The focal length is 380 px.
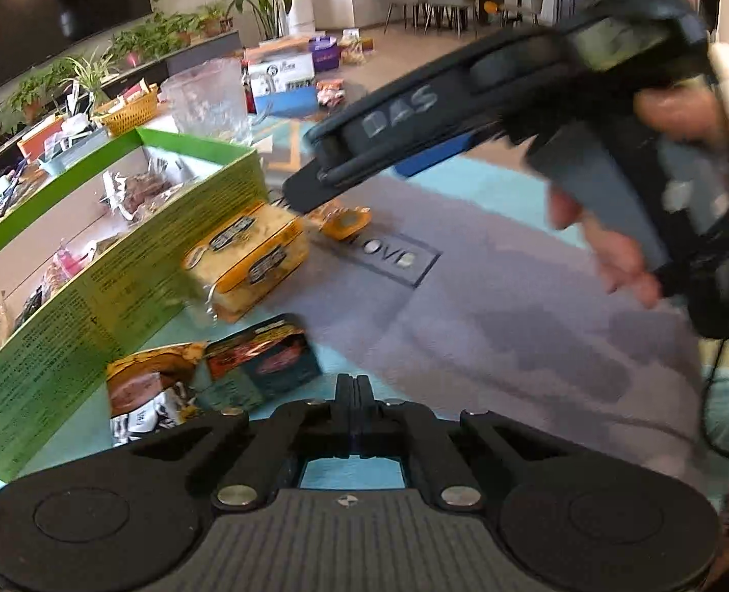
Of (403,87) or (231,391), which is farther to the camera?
(231,391)

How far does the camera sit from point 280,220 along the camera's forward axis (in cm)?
22.4

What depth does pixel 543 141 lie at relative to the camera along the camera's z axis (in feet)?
0.374

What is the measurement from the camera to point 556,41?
76 mm

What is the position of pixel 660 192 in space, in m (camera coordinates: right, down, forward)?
(0.102, -0.035, 0.098)

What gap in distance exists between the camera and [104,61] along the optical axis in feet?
5.328

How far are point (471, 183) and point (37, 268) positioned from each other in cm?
41.6

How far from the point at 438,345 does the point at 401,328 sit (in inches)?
0.88

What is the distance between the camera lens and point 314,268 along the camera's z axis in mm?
243

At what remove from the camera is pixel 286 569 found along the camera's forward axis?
1.66 inches

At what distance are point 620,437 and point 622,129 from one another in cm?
14.2

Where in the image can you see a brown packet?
(154, 382)

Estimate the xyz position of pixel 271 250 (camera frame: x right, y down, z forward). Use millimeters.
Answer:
(-53, -26, 214)

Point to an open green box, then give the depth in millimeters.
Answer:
[108, 280], 173 millimeters

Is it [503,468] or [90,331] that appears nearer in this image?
[503,468]

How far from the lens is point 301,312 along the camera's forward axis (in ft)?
0.719

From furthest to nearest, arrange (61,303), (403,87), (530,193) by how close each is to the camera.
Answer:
1. (530,193)
2. (61,303)
3. (403,87)

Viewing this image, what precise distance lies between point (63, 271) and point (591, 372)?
359mm

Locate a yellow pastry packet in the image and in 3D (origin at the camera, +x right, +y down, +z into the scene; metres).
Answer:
(251, 254), at (-0.062, -0.023, 0.204)

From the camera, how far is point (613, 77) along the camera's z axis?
0.264ft

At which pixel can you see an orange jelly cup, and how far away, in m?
[345,221], 0.251 m

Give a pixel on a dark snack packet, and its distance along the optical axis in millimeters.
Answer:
[266, 361], 168 millimeters
